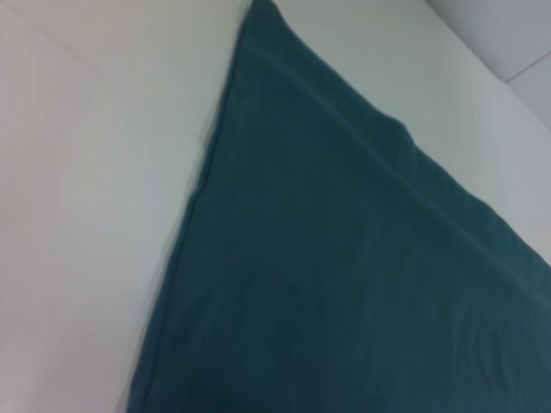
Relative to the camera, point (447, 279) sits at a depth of 0.43m.
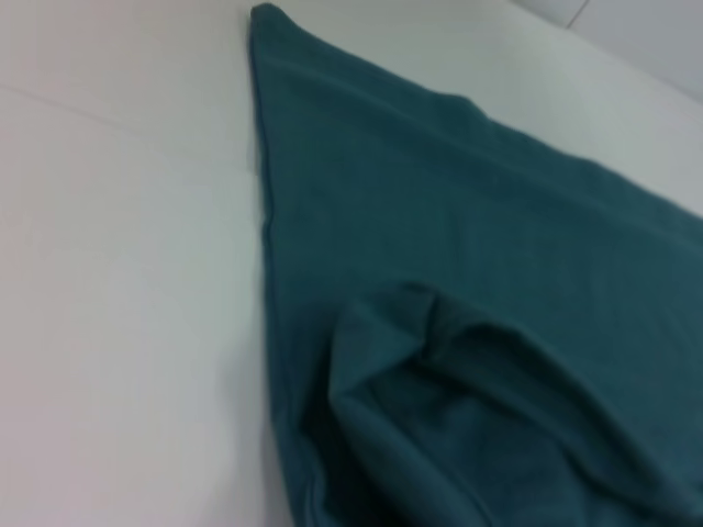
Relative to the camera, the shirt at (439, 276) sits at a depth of 0.35m.
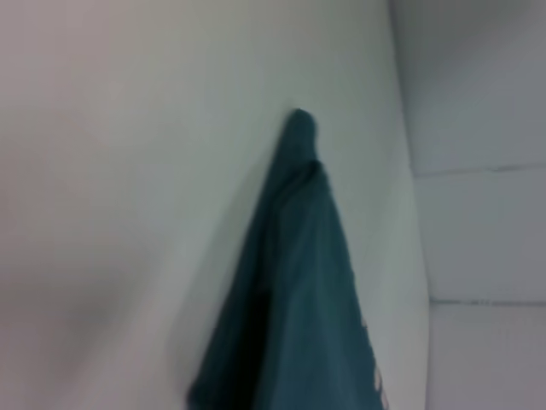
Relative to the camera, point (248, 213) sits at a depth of 0.29m.
